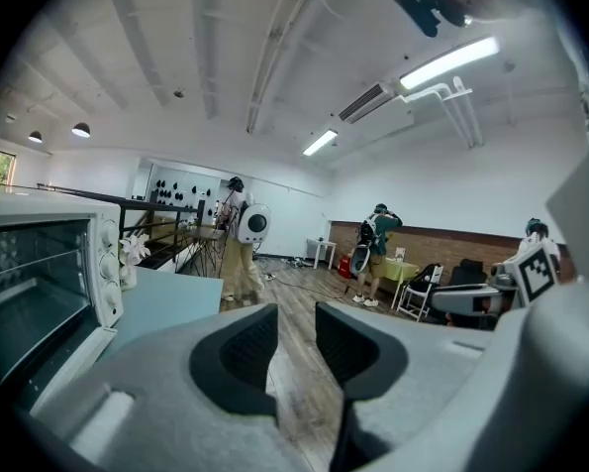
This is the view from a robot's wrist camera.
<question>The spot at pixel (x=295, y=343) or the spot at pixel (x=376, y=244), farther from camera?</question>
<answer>the spot at pixel (x=376, y=244)</answer>
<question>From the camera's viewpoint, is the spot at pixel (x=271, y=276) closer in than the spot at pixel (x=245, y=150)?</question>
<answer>yep</answer>
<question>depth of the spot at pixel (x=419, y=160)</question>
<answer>2.15 m</answer>
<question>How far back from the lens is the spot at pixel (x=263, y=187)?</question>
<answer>4.05 m</answer>
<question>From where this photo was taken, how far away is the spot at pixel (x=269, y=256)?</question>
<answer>4.31 m</answer>
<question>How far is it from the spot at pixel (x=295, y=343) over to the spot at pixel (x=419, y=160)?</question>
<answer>3.56 m</answer>
